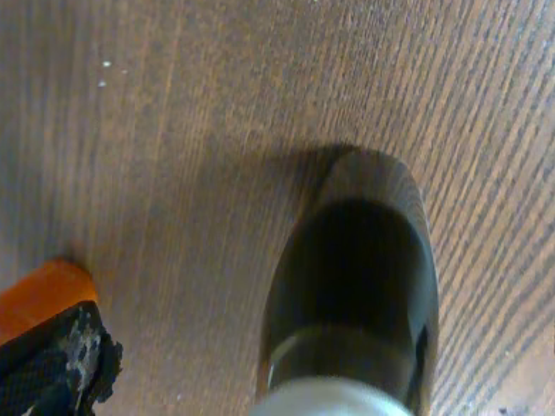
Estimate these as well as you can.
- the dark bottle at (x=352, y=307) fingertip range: 1 in.
